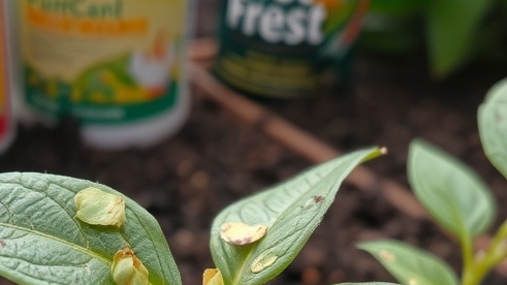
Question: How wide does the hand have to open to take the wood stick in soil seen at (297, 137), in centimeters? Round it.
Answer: 1 cm

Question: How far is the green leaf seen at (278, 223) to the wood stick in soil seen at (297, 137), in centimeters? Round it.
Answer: 24 cm

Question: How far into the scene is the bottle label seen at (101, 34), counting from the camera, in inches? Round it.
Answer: 18 in

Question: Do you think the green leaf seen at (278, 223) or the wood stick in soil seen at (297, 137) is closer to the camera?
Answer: The green leaf

